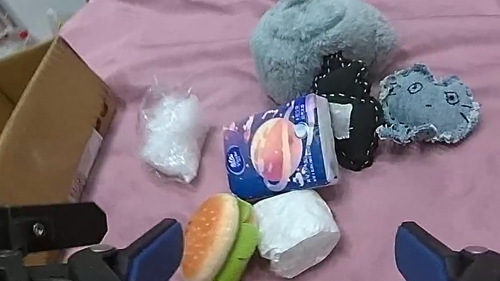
From the camera's view, would pushing the burger plush on its left side make it slide toward the white wad? -> Yes
If the burger plush were turned to face away from the white wad, which way would it face in the image, left or right? -> Left
